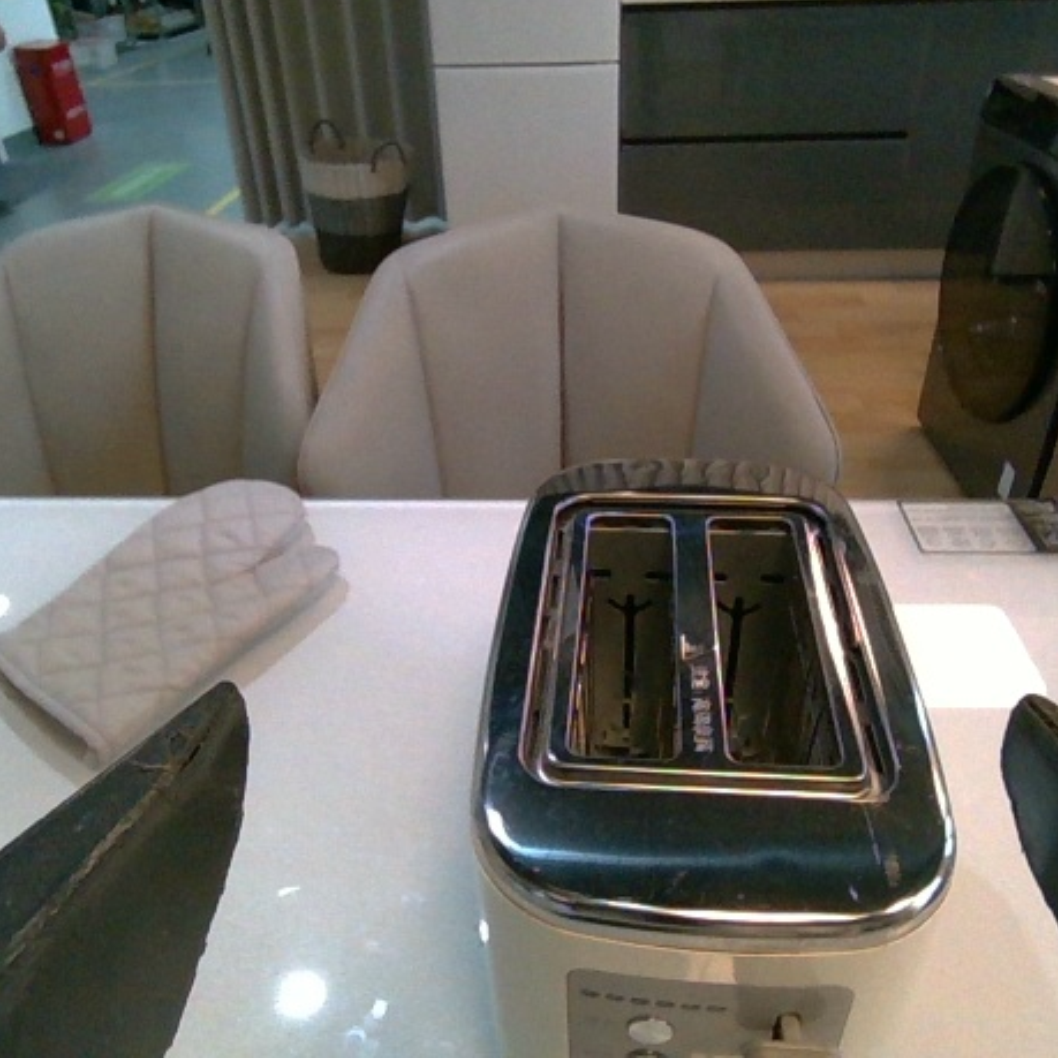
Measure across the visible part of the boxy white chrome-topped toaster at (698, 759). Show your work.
True span ~ 14.9 cm
Endpoints: (478, 759), (936, 759)
Span in pixels = 936 - 478 = 458 px
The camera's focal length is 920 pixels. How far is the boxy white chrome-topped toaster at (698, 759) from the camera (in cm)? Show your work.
Distance = focal length * true span / span in pixels = 920 * 14.9 / 458 = 29.9 cm
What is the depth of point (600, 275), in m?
0.903
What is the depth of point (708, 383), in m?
0.896
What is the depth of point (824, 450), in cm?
83.7
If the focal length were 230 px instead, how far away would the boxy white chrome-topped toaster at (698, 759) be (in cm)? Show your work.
Distance = focal length * true span / span in pixels = 230 * 14.9 / 458 = 7.5 cm
